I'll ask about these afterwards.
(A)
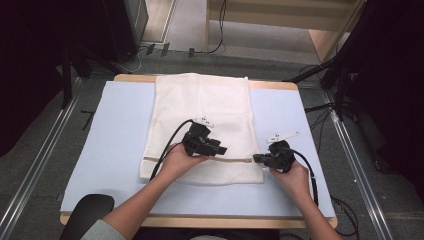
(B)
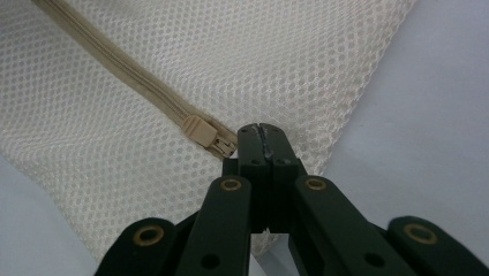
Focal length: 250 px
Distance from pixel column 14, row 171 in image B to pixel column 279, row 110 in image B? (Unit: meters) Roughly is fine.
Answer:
0.15 meters
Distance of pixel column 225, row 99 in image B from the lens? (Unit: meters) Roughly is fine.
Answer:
0.11 meters
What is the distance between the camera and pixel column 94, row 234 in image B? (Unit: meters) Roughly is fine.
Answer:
0.10 meters
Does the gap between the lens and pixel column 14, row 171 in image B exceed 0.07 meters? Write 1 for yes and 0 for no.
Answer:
1
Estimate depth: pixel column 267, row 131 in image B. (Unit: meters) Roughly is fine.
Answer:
0.09 meters
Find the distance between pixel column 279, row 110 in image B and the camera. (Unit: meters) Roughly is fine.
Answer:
0.10 meters
